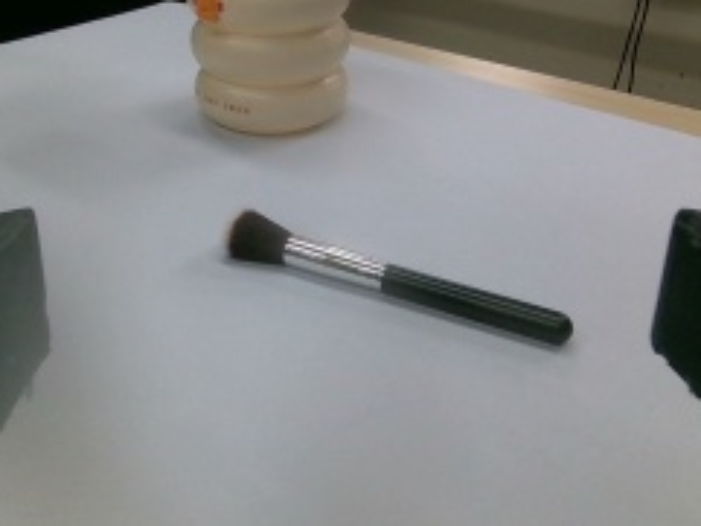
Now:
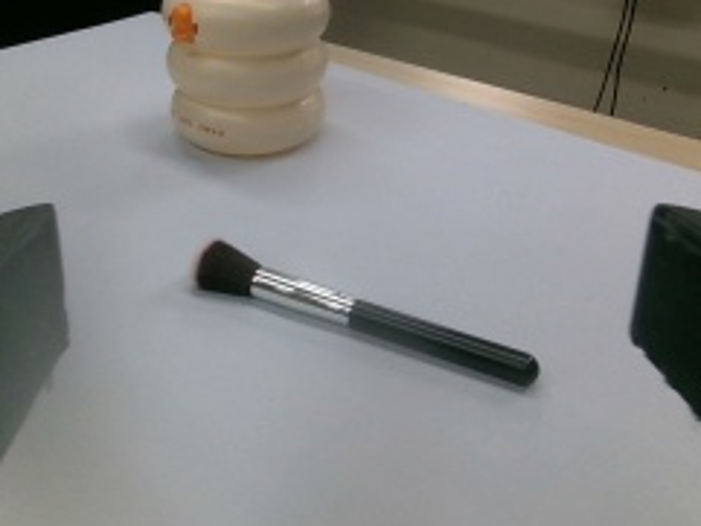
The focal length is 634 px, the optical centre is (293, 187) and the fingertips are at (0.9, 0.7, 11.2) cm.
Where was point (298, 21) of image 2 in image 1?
out of view
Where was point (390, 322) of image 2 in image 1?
[421, 284]
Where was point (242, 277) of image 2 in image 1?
[274, 245]
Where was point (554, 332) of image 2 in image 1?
[586, 294]
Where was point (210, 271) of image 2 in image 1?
[242, 240]
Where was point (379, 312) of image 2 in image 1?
[410, 275]
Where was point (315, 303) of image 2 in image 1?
[346, 268]
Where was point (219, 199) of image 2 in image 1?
[246, 174]
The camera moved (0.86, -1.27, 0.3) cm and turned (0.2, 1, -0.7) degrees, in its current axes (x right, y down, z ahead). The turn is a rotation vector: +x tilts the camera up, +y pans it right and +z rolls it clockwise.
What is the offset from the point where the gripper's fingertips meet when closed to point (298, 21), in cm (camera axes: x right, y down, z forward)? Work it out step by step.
Match in image 1: out of view, so can't triangulate
Depth by eye ≈ 36.0 cm
Right of the camera = (x − centre x) × depth ÷ focal length = (298 − 293) × 36.0 ÷ 634 = 0.3 cm
Down from the camera = (y − centre y) × depth ÷ focal length = (21 − 187) × 36.0 ÷ 634 = -9.4 cm
Offset = (right, down, depth) − fingertips = (0.3, -9.4, 36.0) − (0.9, 0.7, 11.2) = (-0.6, -10.1, 24.8) cm
Between the fingers? no
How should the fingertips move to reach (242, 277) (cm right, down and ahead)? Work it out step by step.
Match in image 1: (274, 245)
Lens distortion: small
With the camera's turn undone = (274, 245) rotated by (-0.2, -1, 0.7) degrees = (262, 247)
Shift in y = 247 − 277 = -30 px
Pixels from centre = 247 − 187 = 60 px
Depth = (focal length × move down − pixels from centre × move ahead) ÷ shift = (634 × (-1.27) − 60 × 0.3) ÷ (-30) = (-805.18 − 18) ÷ (-30) = -823.18 ÷ (-30) = 27.4 cm
Right of the camera = (x − centre x) × depth ÷ focal length = (242 − 293) × 27.4 ÷ 634 = -2.2 cm
Down from the camera = (y − centre y) × depth ÷ focal length = (277 − 187) × 27.4 ÷ 634 = 3.9 cm
Offset = (right, down, depth) − fingertips = (-2.2, 3.9, 27.4) − (0.9, 0.7, 11.2) = (-3.1, 3.2, 16.2) cm
Between the fingers? no
